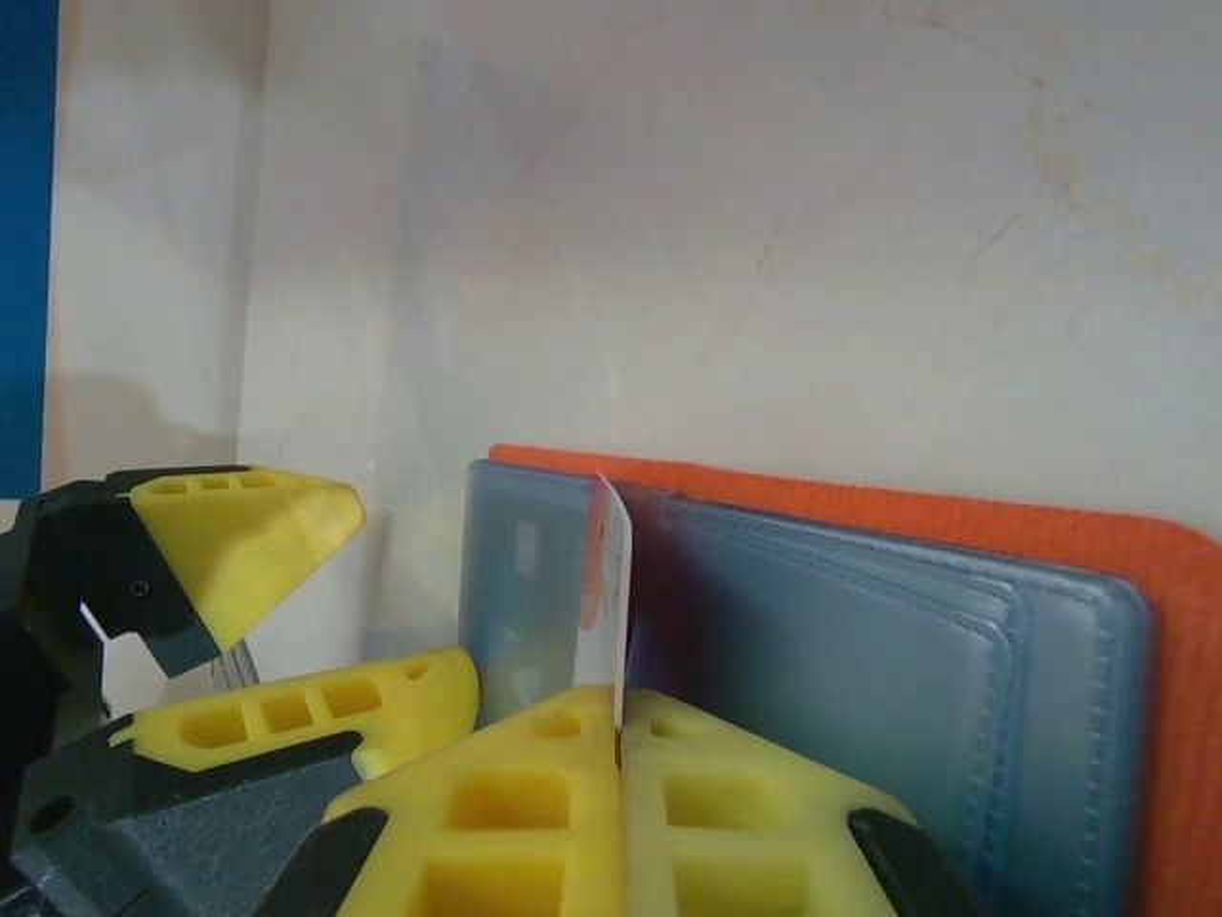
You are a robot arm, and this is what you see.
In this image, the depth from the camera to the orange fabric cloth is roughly 63 millimeters.
